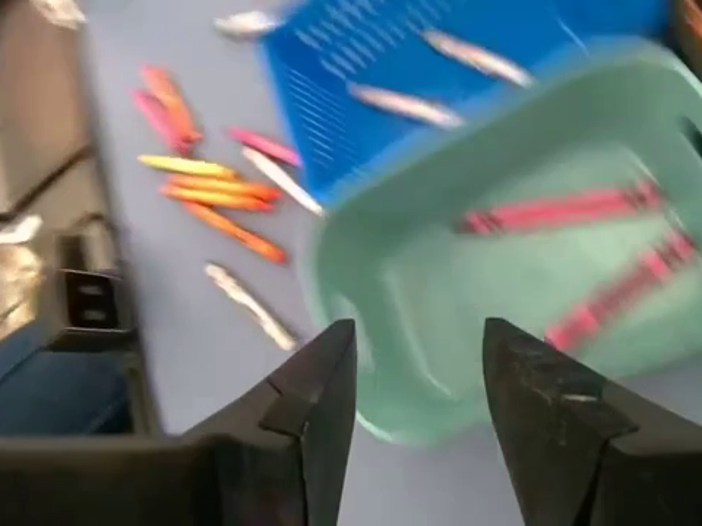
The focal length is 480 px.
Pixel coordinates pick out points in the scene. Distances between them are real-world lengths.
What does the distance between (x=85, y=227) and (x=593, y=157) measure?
34.5 centimetres

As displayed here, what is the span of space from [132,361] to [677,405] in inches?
12.20

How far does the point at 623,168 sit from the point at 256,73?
0.24 meters

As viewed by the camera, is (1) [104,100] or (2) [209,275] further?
(1) [104,100]

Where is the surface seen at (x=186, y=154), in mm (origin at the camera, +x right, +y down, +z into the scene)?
(-116, -78, 345)

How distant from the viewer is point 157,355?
1.054ft

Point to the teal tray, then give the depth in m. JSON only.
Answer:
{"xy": [395, 292], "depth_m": 0.241}

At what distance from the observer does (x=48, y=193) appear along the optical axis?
1855mm

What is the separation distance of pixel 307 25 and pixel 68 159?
189.6 cm

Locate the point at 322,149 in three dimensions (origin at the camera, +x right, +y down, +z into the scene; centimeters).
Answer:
(-1.4, -5.6, 23.5)

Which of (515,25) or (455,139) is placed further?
(515,25)

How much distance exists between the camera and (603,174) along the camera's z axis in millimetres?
205

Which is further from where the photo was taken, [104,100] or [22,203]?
[22,203]

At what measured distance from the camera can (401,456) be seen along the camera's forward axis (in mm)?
228

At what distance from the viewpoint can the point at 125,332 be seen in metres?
0.32

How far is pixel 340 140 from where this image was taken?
9.96 inches

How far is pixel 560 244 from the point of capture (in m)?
0.21

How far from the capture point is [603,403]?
2.49 inches
